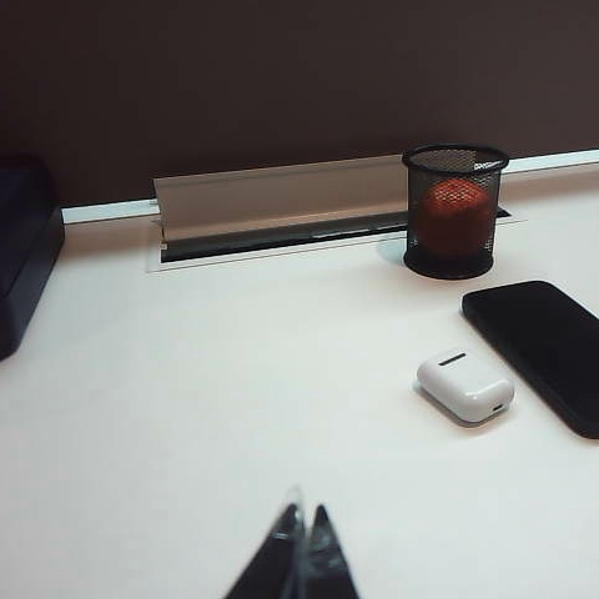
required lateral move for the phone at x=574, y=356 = right
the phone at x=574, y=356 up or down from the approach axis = down
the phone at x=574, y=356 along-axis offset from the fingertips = 0.247 m
